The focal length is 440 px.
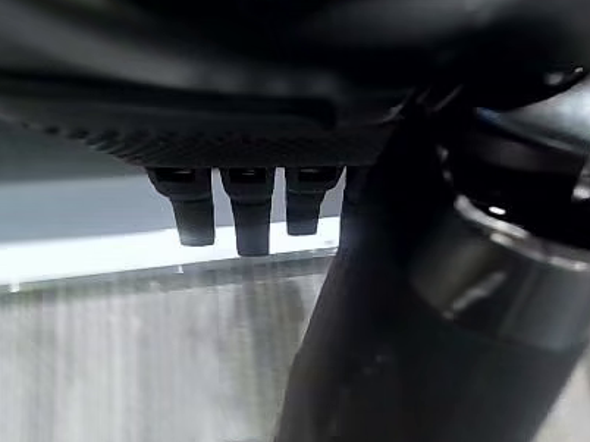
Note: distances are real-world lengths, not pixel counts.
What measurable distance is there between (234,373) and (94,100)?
1.998 ft

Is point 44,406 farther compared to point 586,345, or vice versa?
point 44,406

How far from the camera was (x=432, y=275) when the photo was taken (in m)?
0.063

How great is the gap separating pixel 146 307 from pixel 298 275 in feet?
0.751

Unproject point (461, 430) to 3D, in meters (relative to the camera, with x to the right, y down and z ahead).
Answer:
(0.025, 0.032, 0.068)

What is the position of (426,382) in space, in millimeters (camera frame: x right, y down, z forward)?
(20, 24, 67)

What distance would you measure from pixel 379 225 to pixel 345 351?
2.3 cm

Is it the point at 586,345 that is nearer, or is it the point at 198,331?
the point at 586,345

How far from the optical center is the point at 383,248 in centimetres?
6.8

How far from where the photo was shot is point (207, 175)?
0.119 meters

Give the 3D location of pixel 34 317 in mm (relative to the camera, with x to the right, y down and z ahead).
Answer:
(-358, 133, 607)

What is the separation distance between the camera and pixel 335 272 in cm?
8.0

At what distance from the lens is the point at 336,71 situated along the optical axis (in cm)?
5.8

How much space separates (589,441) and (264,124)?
827 millimetres

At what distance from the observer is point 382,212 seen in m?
0.069

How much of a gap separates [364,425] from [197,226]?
96mm

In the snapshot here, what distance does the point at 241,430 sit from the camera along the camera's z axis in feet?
1.962

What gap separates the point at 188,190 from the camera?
4.88 inches

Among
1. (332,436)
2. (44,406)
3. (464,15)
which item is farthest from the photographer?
(44,406)

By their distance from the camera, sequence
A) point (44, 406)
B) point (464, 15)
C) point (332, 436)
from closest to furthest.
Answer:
1. point (464, 15)
2. point (332, 436)
3. point (44, 406)

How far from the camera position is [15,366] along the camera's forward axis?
0.584 m

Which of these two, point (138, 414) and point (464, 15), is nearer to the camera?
point (464, 15)

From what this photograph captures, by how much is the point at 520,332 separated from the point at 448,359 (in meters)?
0.010
